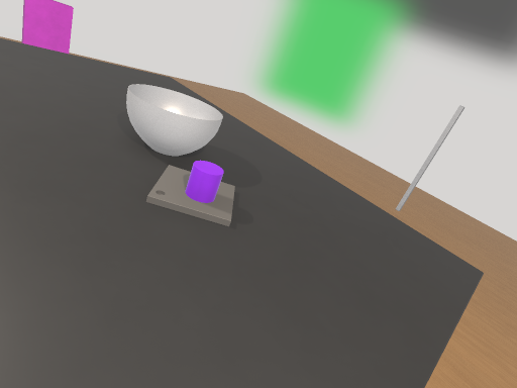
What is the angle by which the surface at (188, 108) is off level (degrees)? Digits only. 80
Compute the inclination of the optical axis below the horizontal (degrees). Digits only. 23
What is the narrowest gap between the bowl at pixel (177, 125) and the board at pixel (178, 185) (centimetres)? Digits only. 3.6
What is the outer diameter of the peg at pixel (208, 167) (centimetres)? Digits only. 4.4
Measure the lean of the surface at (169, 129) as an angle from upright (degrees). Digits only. 14
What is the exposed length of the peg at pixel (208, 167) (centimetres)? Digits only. 4.5
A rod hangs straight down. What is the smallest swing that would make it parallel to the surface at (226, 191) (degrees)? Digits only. 90
